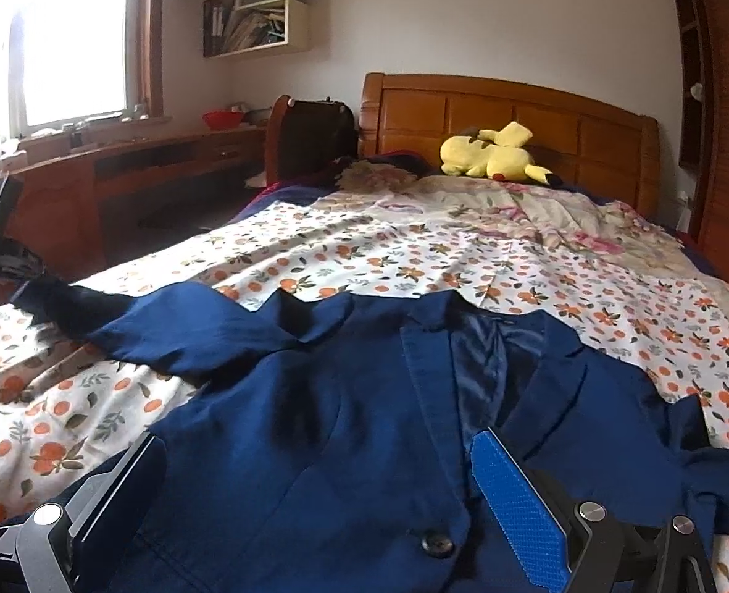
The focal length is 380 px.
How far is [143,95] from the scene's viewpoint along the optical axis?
58.33 inches

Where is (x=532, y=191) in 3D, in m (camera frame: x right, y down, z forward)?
(0.652, -0.407, 1.328)

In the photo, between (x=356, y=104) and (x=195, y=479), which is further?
(x=356, y=104)

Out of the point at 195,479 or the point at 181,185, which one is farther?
the point at 181,185

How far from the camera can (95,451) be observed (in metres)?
0.250

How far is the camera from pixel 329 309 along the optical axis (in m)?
0.463

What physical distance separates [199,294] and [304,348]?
0.183 metres

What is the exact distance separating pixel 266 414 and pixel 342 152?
5.184 ft

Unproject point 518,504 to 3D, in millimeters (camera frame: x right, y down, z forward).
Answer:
(41, 52, 81)

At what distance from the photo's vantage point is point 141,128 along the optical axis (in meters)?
1.470

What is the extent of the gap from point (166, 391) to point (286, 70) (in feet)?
6.866

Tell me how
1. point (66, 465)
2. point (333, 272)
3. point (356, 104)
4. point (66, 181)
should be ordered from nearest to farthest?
point (66, 465) → point (333, 272) → point (66, 181) → point (356, 104)

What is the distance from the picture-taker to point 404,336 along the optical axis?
44.6 cm

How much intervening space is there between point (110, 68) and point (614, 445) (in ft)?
7.179

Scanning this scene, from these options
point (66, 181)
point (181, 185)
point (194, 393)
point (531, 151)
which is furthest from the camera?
point (531, 151)

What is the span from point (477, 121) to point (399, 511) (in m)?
1.730

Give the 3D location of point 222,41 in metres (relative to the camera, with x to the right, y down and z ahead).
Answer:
(-0.745, -1.471, 1.692)

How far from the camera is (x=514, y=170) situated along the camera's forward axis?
139.4cm

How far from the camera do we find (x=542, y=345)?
16.82 inches

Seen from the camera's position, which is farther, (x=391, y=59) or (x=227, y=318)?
(x=391, y=59)

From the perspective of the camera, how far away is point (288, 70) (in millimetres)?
1868

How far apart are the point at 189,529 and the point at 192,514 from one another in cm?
1.3

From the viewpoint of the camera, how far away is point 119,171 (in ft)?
3.581
